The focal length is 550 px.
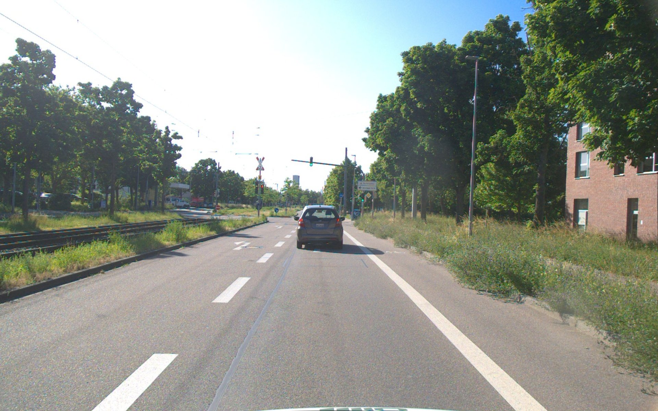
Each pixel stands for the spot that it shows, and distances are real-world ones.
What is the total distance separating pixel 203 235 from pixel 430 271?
12934mm

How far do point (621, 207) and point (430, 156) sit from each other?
60.3 feet

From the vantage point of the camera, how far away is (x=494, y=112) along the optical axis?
3131 cm

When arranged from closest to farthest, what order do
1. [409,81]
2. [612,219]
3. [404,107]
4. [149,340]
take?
[149,340] < [409,81] < [404,107] < [612,219]

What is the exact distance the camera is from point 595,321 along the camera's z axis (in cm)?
660

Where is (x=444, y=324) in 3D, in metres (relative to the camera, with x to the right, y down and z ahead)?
(1.45, 1.53, 7.28)

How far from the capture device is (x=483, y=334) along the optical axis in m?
6.63

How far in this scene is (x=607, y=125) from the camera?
37.4 ft

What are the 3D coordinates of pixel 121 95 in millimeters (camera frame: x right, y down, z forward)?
(-14827, -7107, 38613)

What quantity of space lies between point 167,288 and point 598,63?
33.7 ft

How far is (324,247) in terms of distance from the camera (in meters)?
20.7

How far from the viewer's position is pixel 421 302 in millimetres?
8897

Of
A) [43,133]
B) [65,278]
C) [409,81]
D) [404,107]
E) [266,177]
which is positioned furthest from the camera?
[266,177]

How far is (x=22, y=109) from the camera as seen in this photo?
28950mm

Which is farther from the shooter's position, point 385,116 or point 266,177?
point 266,177

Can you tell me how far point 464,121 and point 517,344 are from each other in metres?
25.9

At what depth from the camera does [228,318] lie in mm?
7450

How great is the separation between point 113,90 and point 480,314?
36.7 metres

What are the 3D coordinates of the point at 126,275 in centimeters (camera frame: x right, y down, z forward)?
(-426, 144, 1136)

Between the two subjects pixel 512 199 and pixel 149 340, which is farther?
pixel 512 199

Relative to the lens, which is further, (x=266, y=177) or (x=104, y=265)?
(x=266, y=177)

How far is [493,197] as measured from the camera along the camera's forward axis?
2211 inches

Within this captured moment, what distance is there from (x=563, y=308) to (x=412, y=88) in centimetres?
2493
